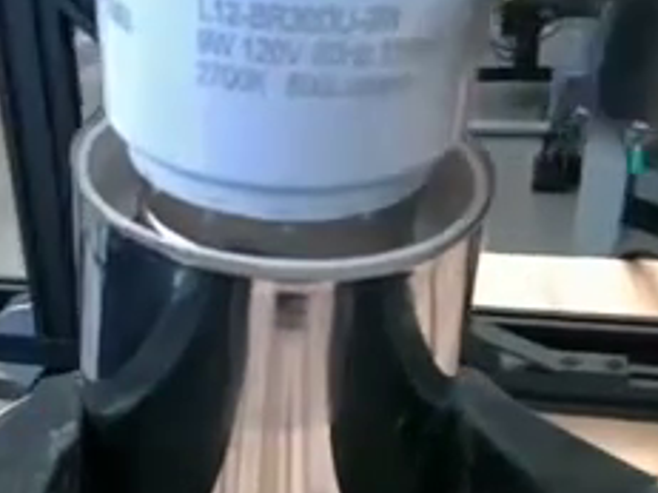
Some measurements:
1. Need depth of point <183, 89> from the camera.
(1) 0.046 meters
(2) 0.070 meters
2
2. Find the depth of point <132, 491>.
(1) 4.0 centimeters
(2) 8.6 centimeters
2
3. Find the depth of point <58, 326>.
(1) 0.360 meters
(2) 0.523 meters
2
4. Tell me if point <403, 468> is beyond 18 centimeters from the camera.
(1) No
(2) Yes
1
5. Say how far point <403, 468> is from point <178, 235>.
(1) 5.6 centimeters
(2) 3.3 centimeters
2
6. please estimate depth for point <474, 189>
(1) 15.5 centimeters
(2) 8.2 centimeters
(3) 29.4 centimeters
2
